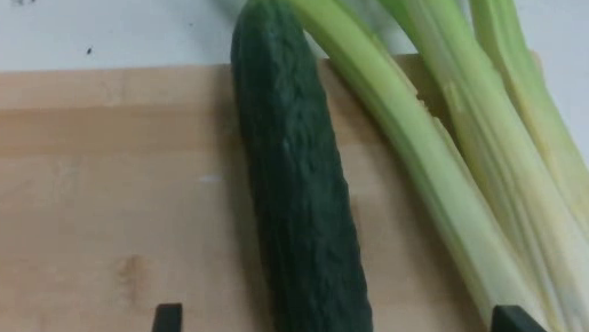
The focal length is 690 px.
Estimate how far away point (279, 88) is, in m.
0.28
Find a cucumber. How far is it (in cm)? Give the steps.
Location: (308, 237)
Edges: (258, 224), (349, 206)
Size in pixels = sqrt((349 - 258)**2 + (224 - 206)**2) = 93 px
Physical size ~ 3.5 cm
Distance = focal length * physical size / size in pixels = 690 * 3.5 / 93 = 26.0 cm
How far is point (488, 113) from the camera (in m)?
0.28
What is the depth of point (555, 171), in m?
0.27
